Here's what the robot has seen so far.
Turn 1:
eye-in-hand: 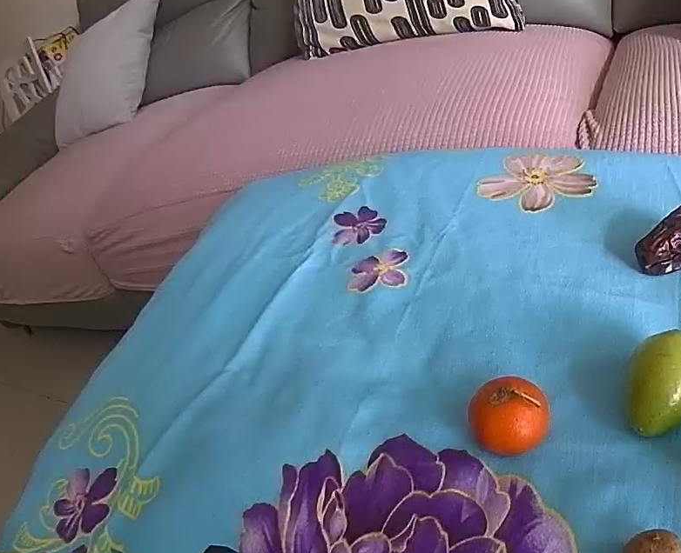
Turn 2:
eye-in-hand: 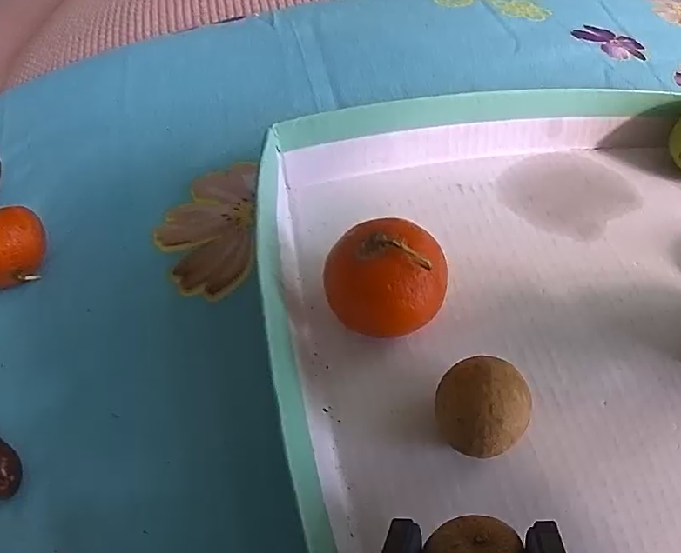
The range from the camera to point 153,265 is 19.9 cm.
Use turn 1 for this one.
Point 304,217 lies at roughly 43.7 cm from the camera.
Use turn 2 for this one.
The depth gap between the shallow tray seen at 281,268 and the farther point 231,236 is 3.8 cm.
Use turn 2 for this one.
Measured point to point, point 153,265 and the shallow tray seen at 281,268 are 6.4 cm apart.
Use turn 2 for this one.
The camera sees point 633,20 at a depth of 31.5 cm.
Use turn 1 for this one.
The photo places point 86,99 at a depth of 127.1 cm.
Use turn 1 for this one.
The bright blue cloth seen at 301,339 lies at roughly 32.4 cm from the camera.
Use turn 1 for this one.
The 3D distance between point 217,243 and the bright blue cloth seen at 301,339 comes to 16.7 cm.
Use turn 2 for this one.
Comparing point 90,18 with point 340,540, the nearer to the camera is point 340,540.
